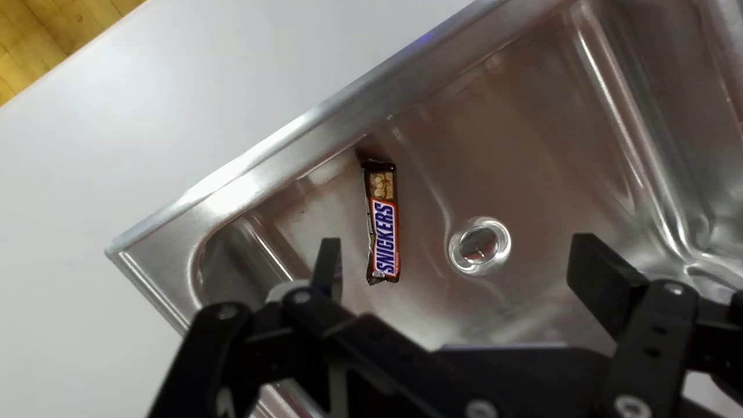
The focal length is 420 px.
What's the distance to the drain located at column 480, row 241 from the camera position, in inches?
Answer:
18
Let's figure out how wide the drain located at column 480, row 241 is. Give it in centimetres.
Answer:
7
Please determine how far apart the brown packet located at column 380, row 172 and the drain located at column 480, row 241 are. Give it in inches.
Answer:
6
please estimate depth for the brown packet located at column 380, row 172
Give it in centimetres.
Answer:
40
